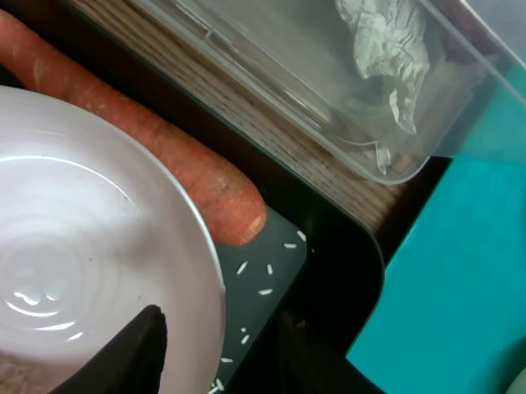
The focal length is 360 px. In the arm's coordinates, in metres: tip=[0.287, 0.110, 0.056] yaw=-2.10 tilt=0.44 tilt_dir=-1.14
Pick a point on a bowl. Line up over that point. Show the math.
Bowl: pixel (41, 235)
Where the gripper would land: (183, 261)
Gap right in the picture ≈ -0.054 m
Gap up in the picture ≈ 0.016 m
Picture right, in the arm's axes = (cos(yaw), sin(yaw)) = (cos(-2.10), sin(-2.10)) = (-0.505, -0.863)
Picture up, in the arm's axes = (-sin(yaw), cos(yaw)) = (0.863, -0.505)
Move = gap right · picture right + gap up · picture up = -0.054 · (-0.505, -0.863) + 0.016 · (0.863, -0.505) = (0.041, 0.039) m
New position = tip + move = (0.287, 0.110) + (0.041, 0.039) = (0.328, 0.149) m
Length of the move = √(0.041² + 0.039²) = 0.057 m
Lined up to begin with (within 0.02 m)? 0.057 ≥ 0.02, so no
